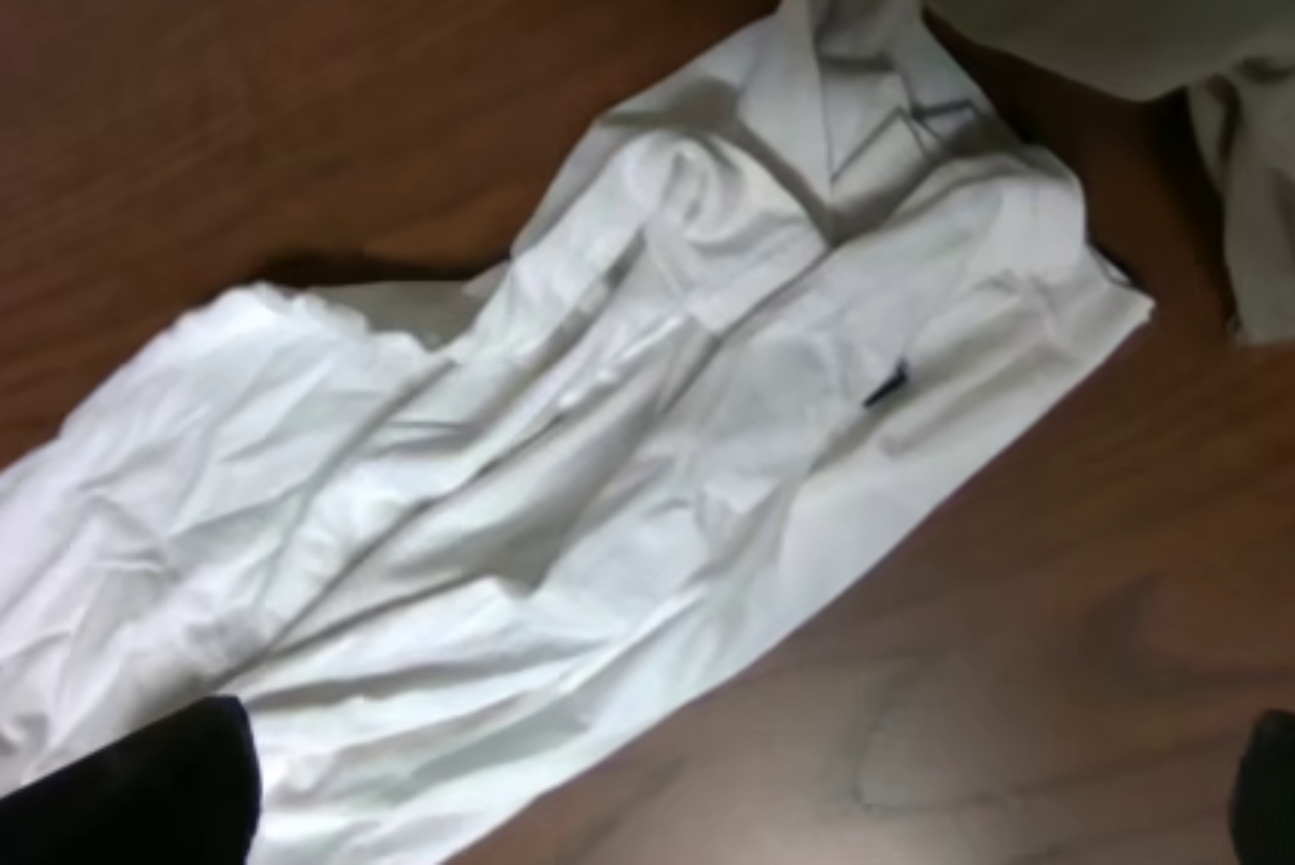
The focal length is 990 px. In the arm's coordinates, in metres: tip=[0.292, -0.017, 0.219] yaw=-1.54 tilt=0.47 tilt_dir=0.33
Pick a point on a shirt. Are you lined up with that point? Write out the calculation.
Shirt: at (603, 456)
Spot straight below the gripper: (850, 548)
Error right in the picture: about -0.077 m
Error up in the picture: about 0.027 m
Picture right, in the arm's axes = (cos(yaw), sin(yaw)) = (cos(-1.54), sin(-1.54)) = (0.031, -1.000)
Picture up, in the arm's axes = (-sin(yaw), cos(yaw)) = (1.000, 0.031)
Move = error right * picture right + error up * picture up = -0.077 * (0.031, -1.000) + 0.027 * (1.000, 0.031) = (0.025, 0.078) m
Goal = tip + move = (0.292, -0.017) + (0.025, 0.078) = (0.317, 0.061) m
Distance to move = sqrt(0.025^2 + 0.078^2) = 0.082 m
Lined up (within 0.02 m)? 0.082 >= 0.02, so no
